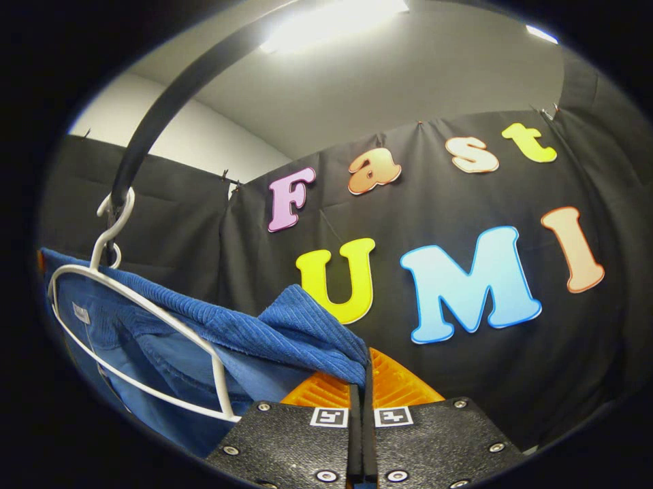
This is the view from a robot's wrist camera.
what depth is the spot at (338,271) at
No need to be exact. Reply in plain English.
I'd estimate 756 millimetres.
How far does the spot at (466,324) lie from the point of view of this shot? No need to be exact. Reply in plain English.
Roughly 430 millimetres from the viewpoint.
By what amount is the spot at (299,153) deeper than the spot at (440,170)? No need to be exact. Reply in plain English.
The gap is 1990 millimetres.
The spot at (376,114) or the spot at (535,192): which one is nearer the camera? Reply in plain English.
Closer: the spot at (535,192)
